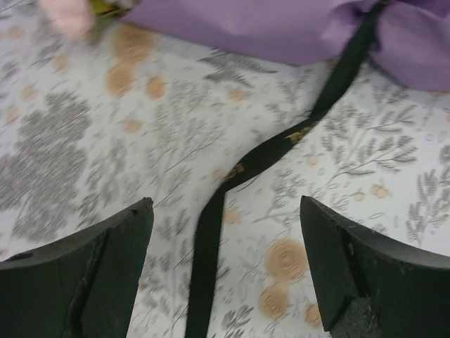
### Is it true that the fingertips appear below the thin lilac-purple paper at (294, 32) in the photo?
Yes.

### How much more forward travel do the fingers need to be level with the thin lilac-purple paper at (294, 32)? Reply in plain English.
Still 13.7cm.

